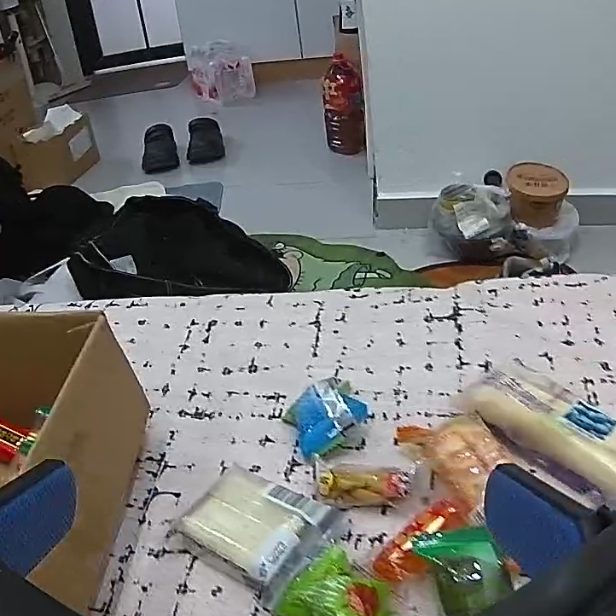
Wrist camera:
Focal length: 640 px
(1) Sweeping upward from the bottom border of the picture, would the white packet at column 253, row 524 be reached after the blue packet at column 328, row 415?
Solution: no
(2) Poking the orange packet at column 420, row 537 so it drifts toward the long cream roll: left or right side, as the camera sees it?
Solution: left
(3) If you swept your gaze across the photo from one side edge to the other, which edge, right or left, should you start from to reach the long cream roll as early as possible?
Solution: right
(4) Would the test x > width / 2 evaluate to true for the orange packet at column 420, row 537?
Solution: yes
